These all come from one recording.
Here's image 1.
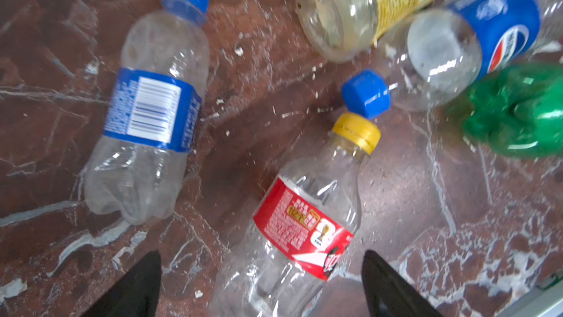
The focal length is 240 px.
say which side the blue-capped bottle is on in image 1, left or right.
left

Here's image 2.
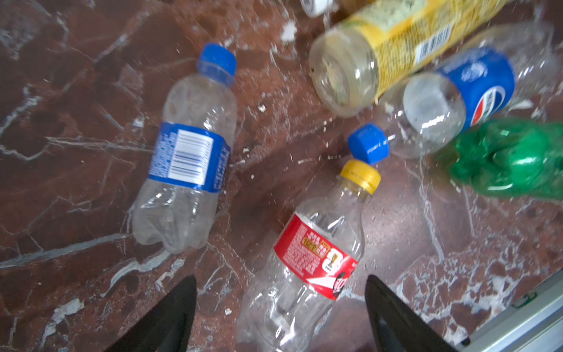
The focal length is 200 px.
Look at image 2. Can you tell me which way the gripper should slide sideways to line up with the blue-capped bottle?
left

